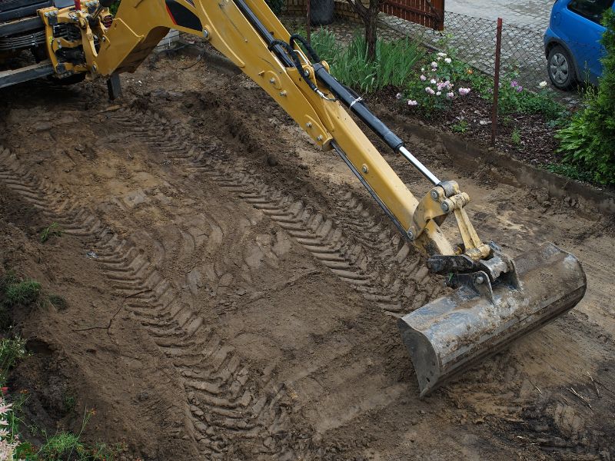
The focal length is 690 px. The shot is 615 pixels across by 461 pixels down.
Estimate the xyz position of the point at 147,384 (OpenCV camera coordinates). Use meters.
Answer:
(-1.20, 1.16, 5.21)

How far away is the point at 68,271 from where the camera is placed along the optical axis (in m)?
6.33

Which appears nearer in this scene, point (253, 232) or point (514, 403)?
point (514, 403)

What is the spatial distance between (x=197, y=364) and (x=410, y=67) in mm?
6229

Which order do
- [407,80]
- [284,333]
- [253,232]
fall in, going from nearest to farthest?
[284,333], [253,232], [407,80]

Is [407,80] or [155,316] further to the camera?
[407,80]

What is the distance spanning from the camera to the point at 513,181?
7973mm

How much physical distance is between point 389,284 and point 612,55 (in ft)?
11.8

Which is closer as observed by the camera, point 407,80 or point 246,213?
point 246,213

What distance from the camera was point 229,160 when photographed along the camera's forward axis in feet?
26.9

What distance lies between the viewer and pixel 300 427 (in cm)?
492

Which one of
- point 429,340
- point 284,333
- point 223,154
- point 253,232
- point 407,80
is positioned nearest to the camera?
point 429,340

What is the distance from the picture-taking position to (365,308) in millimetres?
5988

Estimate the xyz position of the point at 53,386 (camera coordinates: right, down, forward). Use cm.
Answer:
(-183, 113, 498)

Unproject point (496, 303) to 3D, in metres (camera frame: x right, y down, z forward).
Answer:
(1.37, 0.53, 5.00)

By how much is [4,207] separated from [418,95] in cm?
539

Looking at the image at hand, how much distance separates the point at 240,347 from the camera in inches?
220

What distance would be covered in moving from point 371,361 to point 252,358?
94cm

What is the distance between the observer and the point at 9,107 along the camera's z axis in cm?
908

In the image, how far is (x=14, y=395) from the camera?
189 inches

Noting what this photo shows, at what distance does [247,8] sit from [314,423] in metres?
3.82

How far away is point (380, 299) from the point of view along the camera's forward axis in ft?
20.0

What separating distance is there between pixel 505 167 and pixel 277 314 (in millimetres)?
3664
